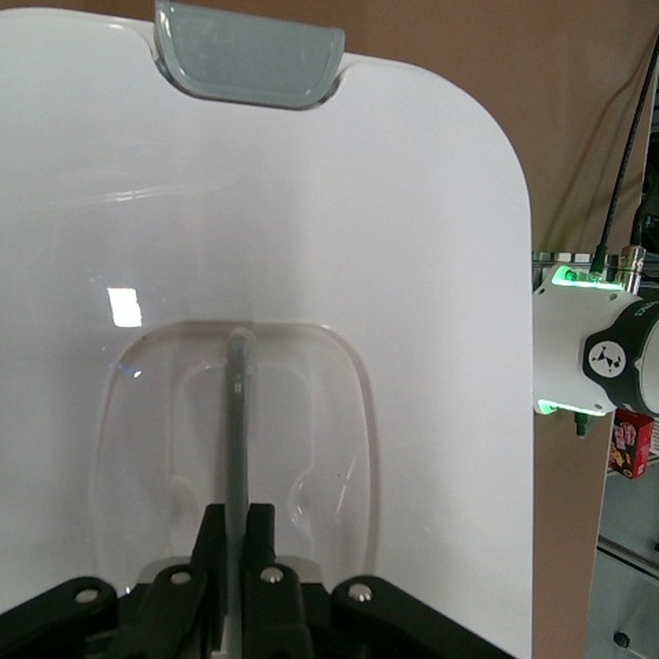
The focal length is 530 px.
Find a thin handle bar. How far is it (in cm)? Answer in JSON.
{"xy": [238, 398], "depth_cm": 17.4}
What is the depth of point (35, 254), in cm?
18.2
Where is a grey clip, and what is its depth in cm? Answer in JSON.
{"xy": [250, 56], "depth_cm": 18.2}
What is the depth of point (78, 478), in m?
0.19
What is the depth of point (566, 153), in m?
0.63
